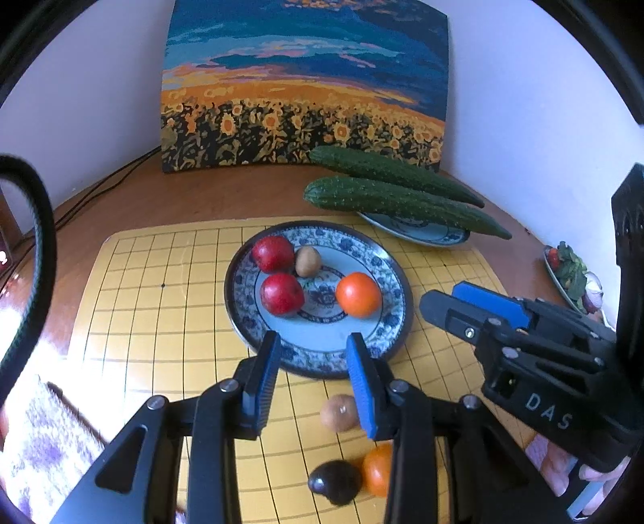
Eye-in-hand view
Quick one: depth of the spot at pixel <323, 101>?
30.4 cm
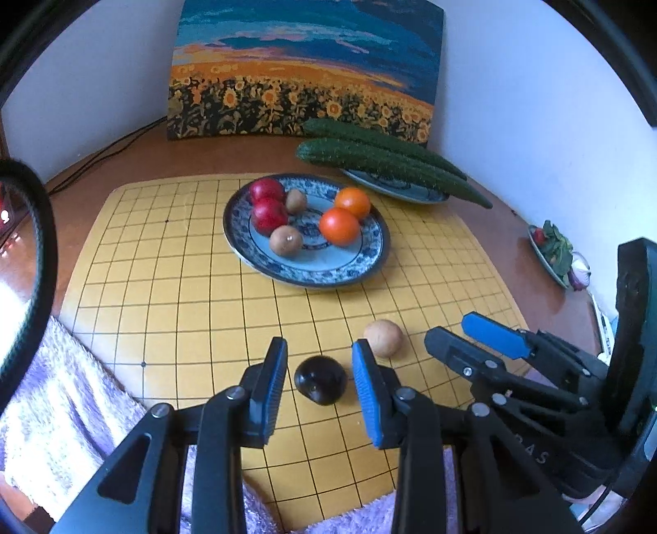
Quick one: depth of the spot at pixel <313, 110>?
34.9 cm
